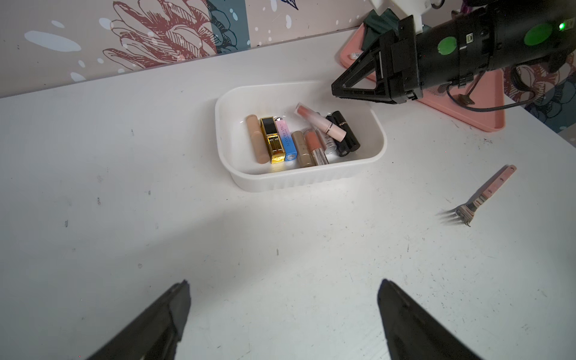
* **sensor-to-lipstick at (302,110) distance:** 0.343 m
* **TCP line-up move for the lipstick at (302,110):** Right by 0.031 m and up by 0.026 m
